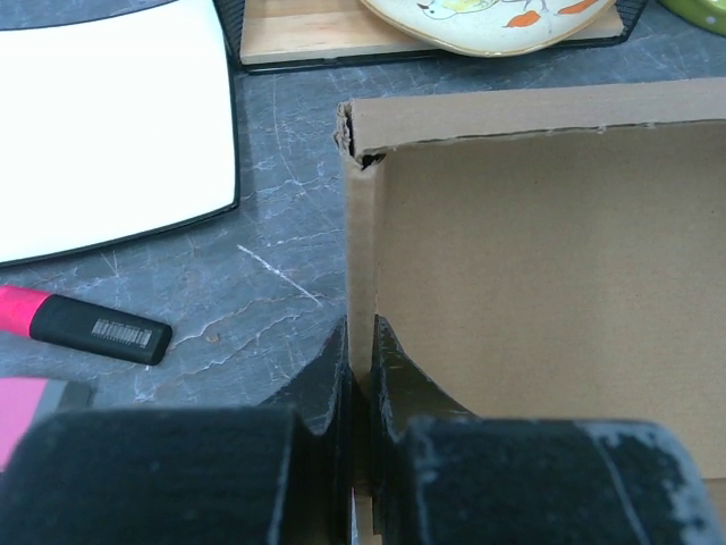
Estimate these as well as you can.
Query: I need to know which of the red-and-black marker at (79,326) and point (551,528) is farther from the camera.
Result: The red-and-black marker at (79,326).
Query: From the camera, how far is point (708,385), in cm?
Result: 18.2 centimeters.
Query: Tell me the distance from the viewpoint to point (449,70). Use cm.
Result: 33.1 centimeters.
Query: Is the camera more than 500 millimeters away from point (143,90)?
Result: No.
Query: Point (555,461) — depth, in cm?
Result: 3.2 centimeters.
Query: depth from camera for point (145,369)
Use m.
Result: 0.245 meters.
